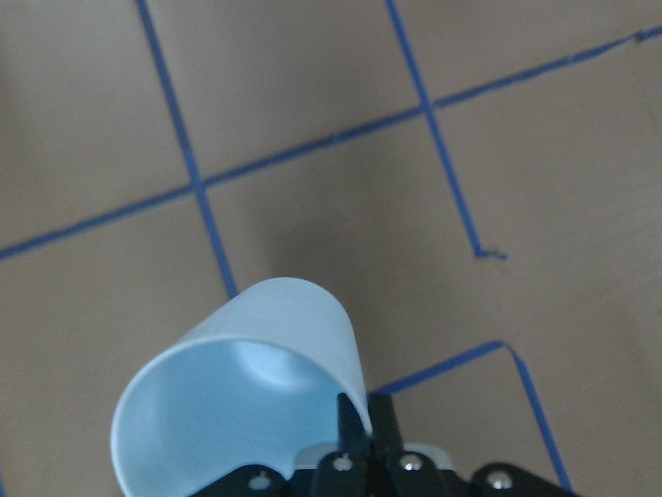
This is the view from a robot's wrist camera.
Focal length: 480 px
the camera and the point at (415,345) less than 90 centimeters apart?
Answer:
yes
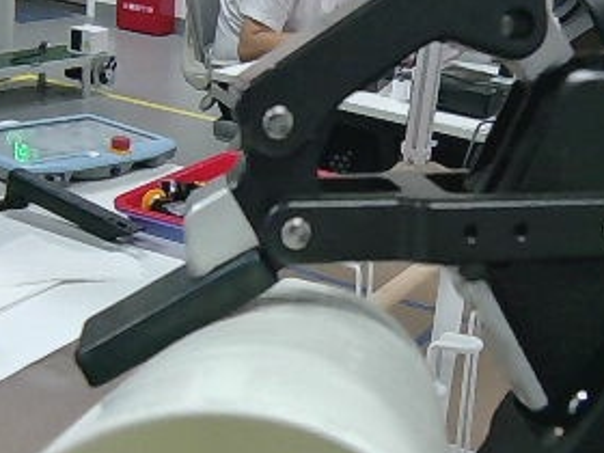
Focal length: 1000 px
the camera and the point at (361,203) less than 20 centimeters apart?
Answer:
yes
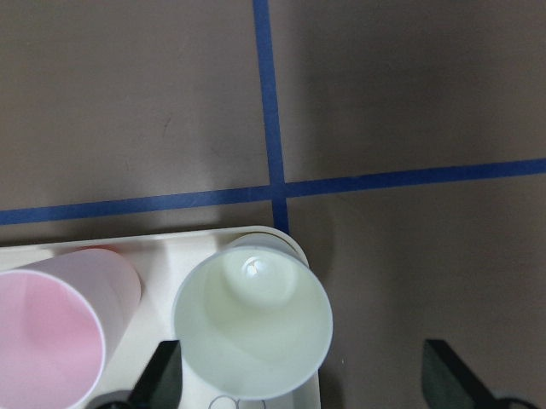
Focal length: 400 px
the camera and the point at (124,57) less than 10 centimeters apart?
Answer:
no
